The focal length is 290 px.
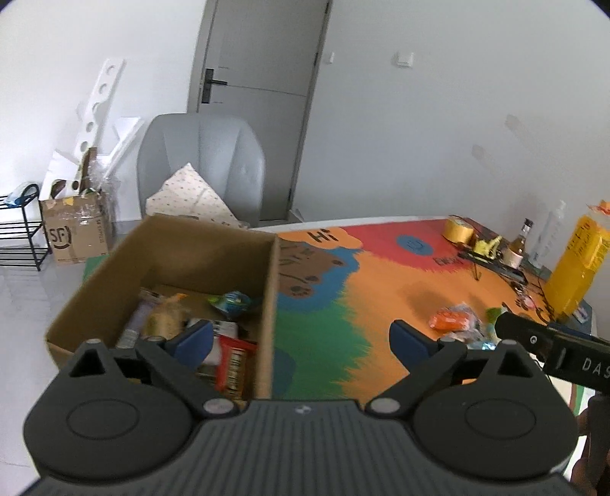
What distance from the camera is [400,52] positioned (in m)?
1.117

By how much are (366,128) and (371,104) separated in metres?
0.143

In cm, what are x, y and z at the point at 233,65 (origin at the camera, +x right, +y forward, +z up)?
(-43.8, 146.2, 119.5)

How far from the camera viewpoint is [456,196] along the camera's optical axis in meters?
1.051

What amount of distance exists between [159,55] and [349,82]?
116.6 cm

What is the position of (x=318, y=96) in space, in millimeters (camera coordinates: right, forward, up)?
(110, 1769, 1110)

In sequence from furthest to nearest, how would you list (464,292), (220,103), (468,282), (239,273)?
1. (220,103)
2. (468,282)
3. (464,292)
4. (239,273)

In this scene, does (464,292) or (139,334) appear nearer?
(139,334)

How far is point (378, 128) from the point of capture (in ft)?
4.502

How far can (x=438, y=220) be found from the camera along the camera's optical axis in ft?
2.657

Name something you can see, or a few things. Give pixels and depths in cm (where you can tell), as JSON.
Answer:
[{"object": "tall yellow package", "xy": [575, 263]}, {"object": "grey chair", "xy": [201, 168], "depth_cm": 96.3}, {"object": "open cardboard box", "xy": [266, 305]}, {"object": "shoe rack", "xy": [23, 232]}]

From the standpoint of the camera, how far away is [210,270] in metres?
0.321

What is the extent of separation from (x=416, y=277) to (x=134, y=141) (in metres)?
1.662

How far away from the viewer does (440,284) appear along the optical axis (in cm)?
48.3

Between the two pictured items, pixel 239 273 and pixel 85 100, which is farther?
pixel 85 100

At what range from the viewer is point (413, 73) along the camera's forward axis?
1092 mm

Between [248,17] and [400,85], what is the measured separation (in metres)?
1.066

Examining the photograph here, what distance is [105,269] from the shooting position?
207mm
